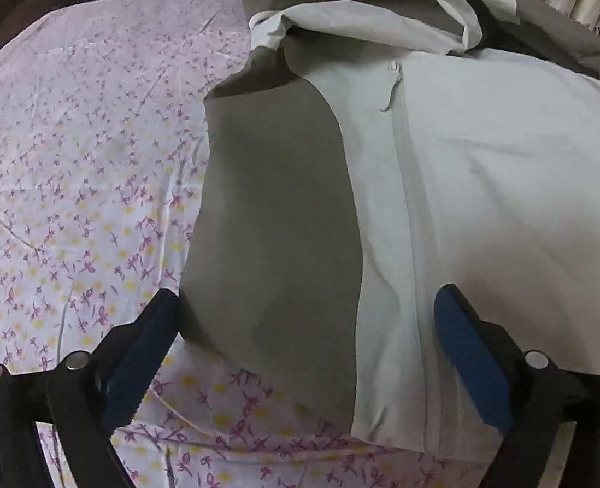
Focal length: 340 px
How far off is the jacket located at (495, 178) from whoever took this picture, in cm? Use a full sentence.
The camera is separated from the jacket located at (495, 178) by 15 cm.
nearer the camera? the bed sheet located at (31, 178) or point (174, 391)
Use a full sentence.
Of the bed sheet located at (31, 178) and point (174, 391), the shallower in depth is point (174, 391).
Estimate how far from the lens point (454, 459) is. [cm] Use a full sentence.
The range from the camera to point (454, 459) is 10 cm.
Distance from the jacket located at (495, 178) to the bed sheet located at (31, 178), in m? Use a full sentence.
As the crow flies, the bed sheet located at (31, 178) to the jacket located at (495, 178) is 0.26 m.
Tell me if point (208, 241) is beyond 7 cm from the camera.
Yes
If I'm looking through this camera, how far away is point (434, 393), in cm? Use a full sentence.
Seen from the camera, point (434, 393) lies at a depth of 11 cm.
